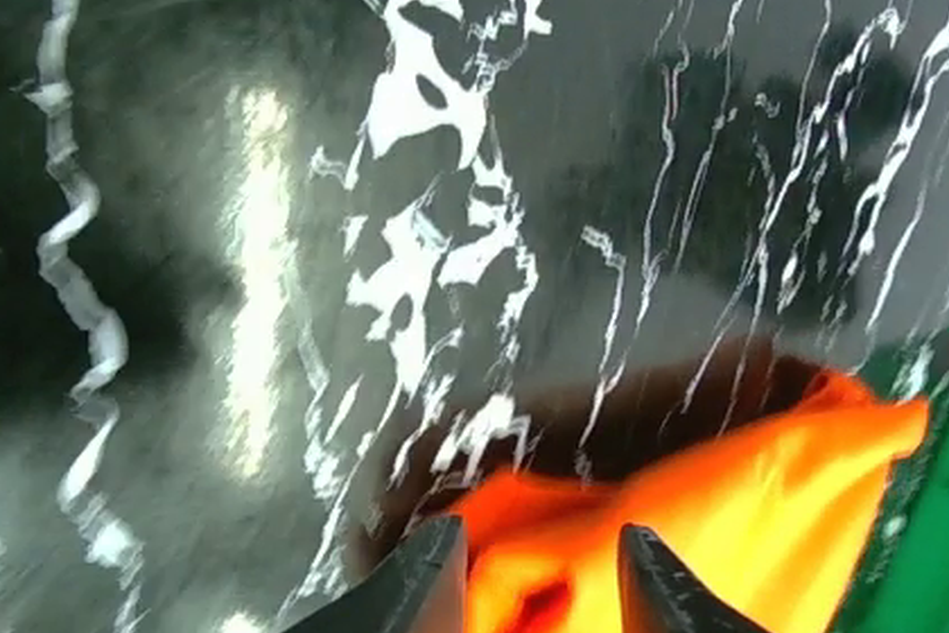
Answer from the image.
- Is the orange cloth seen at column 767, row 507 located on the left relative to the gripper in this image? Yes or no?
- no
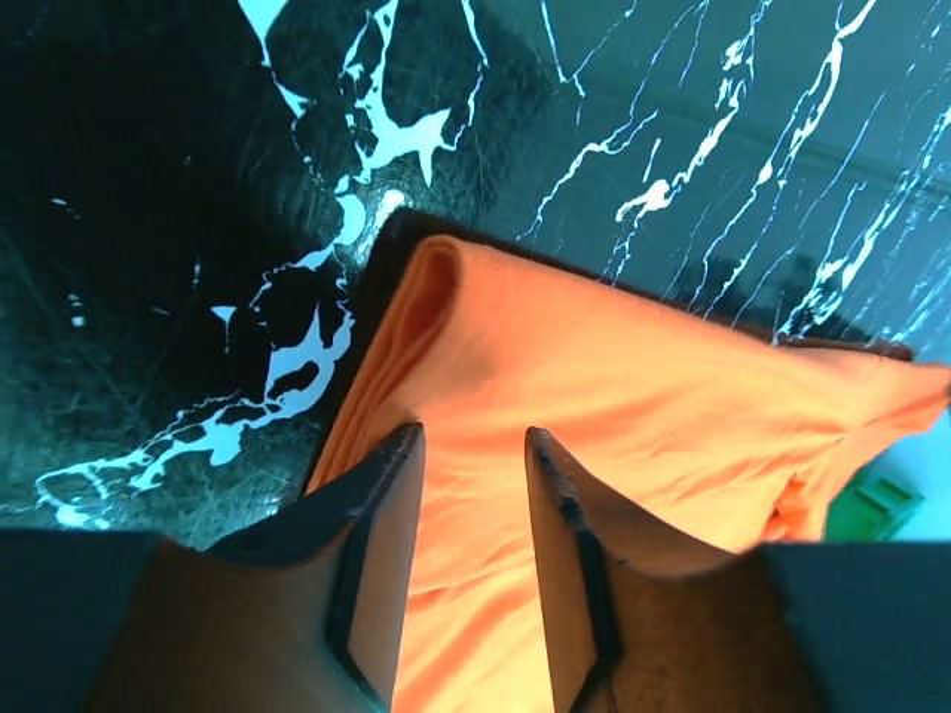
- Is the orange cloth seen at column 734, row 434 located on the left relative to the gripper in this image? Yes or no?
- no
